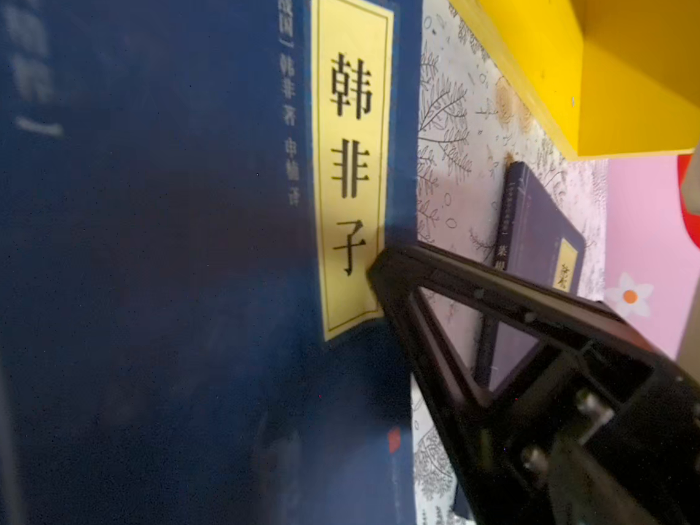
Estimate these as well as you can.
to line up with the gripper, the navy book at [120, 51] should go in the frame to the right.
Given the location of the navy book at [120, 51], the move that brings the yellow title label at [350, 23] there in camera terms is 4 centimetres left, 3 centimetres down and 5 centimetres back.
